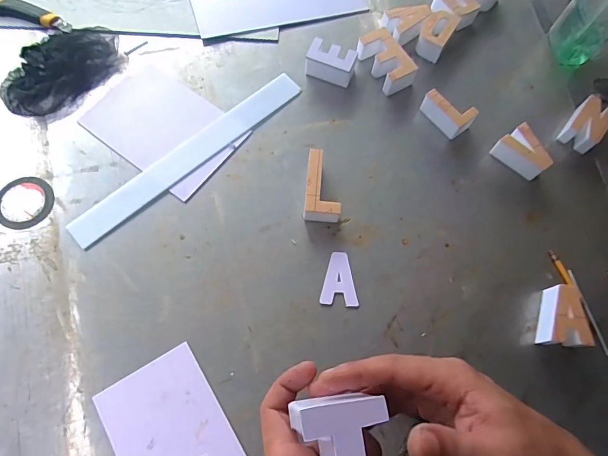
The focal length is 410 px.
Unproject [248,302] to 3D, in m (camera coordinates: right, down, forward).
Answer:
(-0.083, 0.111, 0.615)

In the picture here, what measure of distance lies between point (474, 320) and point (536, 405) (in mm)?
139

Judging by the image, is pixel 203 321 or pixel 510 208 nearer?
pixel 203 321

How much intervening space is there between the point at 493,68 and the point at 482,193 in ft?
0.941

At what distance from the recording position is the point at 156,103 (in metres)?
0.716

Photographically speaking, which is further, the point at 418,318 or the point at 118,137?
the point at 118,137

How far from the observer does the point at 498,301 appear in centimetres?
63.0

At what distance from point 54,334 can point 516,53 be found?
94.8 cm

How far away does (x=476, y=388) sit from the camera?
0.246 m

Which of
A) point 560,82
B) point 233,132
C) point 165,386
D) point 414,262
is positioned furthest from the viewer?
point 560,82

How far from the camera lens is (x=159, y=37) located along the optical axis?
770mm

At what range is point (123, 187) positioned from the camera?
66.7 cm

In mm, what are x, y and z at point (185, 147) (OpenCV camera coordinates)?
(-202, -136, 693)

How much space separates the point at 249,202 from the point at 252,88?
0.744ft

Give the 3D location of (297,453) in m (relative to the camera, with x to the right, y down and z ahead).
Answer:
(-0.004, 0.144, 0.262)

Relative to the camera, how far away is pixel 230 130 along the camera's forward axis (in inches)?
27.86

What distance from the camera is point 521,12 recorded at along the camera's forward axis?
85.1cm

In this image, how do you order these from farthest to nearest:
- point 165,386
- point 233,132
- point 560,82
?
point 560,82 > point 233,132 > point 165,386

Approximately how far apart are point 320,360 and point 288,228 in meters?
0.207

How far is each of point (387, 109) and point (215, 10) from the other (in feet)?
1.259

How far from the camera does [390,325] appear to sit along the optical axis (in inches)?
23.78

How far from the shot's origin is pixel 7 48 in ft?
2.407

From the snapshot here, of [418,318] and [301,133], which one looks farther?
[301,133]
